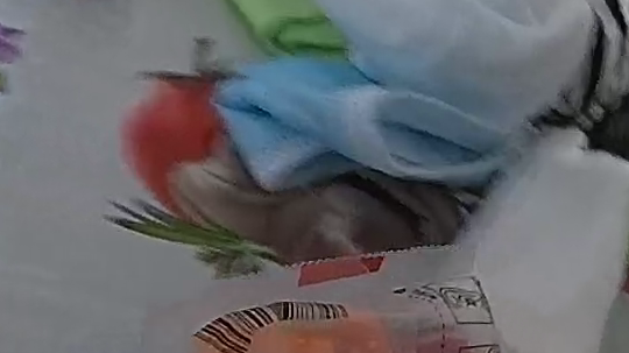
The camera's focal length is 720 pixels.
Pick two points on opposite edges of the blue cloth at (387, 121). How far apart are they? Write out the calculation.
True size ≈ 6.9 cm
Edges: (224, 125), (481, 119)
Size in pixels = √((481 - 224)² + (125 - 119)²) = 257 px
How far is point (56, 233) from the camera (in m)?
0.166
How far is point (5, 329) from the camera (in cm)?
14.7
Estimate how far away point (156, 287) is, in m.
0.165
